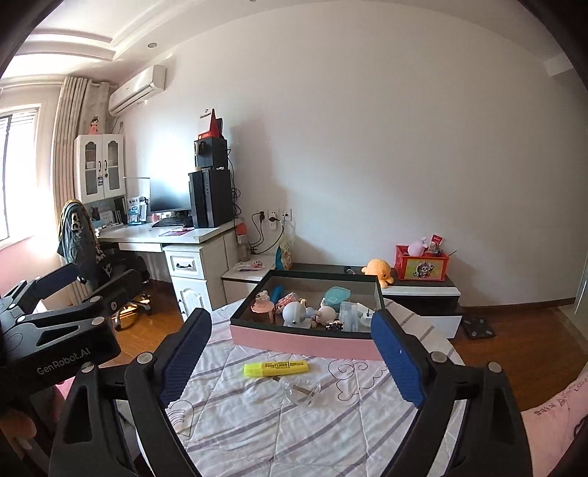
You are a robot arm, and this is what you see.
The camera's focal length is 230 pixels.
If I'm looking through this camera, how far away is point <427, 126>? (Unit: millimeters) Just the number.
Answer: 1137
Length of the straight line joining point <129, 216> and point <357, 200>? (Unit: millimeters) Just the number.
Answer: 2163
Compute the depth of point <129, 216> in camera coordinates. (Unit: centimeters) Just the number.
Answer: 190.4
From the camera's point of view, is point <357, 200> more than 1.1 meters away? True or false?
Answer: true
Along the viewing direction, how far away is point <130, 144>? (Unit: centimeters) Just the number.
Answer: 175.8
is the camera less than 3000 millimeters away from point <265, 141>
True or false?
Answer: true
